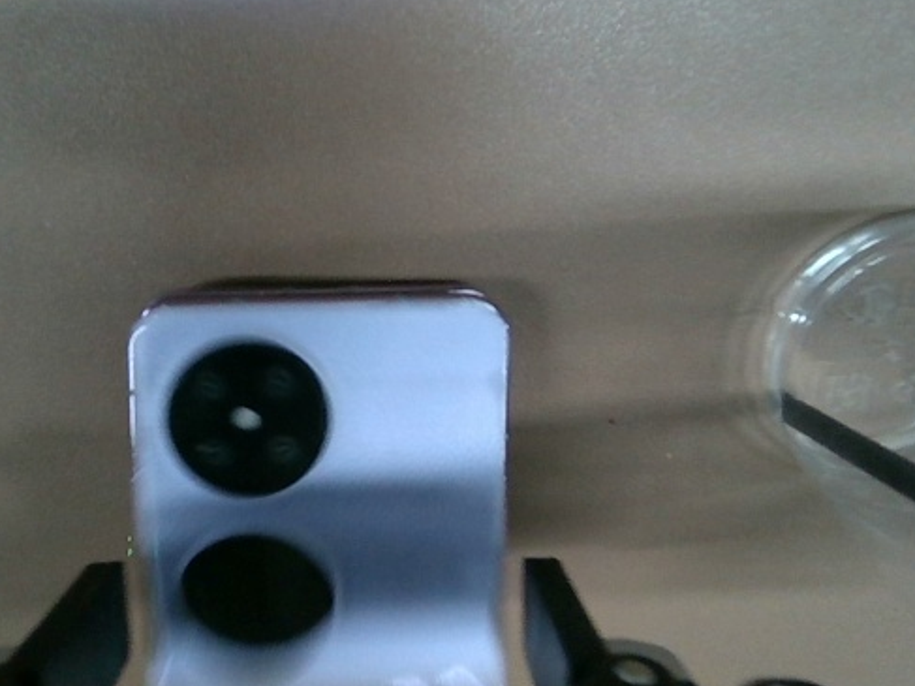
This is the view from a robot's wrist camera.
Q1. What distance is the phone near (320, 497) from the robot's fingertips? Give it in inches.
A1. ~1.1 in

